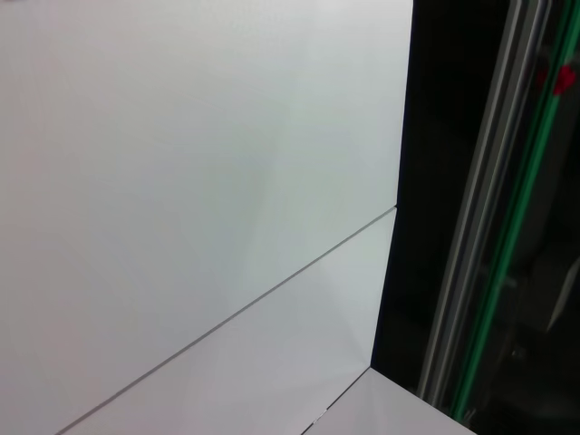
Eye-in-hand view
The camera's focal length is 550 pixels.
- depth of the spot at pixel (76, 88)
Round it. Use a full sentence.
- The z-distance from the camera to the spot at pixel (76, 88) is 40 cm.
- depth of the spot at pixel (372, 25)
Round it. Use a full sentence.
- The z-distance from the camera to the spot at pixel (372, 25) is 65 cm.
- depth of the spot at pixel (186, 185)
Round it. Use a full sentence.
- The z-distance from the camera to the spot at pixel (186, 185) is 52 cm.
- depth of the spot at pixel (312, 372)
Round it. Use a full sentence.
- The z-distance from the camera to the spot at pixel (312, 372) is 87 cm.
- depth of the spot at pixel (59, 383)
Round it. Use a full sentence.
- The z-distance from the camera to the spot at pixel (59, 383) is 49 cm.
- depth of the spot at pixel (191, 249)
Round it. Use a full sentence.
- The z-distance from the camera to the spot at pixel (191, 249) is 55 cm.
